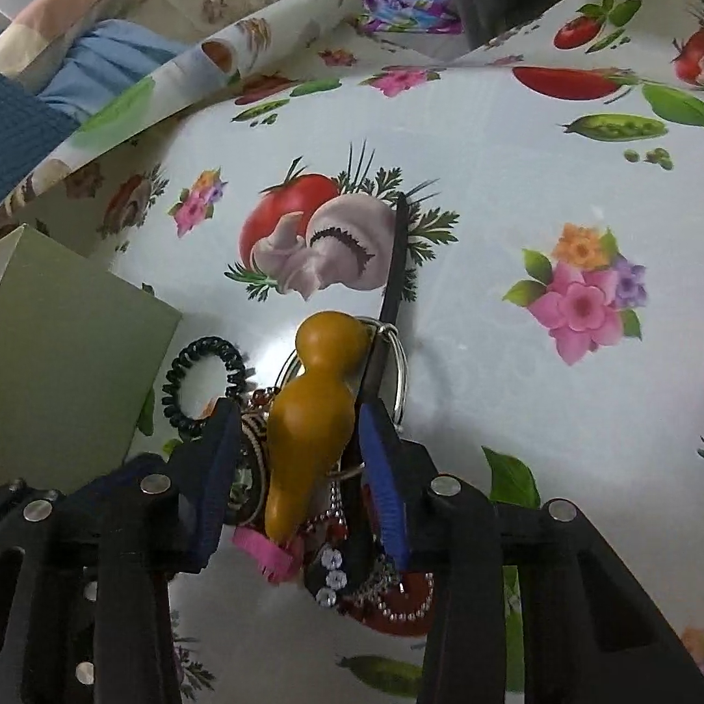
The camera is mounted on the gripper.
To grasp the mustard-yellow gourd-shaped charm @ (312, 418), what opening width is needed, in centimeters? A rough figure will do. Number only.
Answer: 3
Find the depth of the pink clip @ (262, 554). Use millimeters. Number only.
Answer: 134
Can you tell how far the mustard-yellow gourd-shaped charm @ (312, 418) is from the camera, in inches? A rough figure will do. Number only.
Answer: 5
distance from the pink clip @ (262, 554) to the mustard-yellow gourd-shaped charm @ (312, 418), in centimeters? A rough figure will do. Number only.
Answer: 6
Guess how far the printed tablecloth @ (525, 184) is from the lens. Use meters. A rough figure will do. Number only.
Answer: 0.15
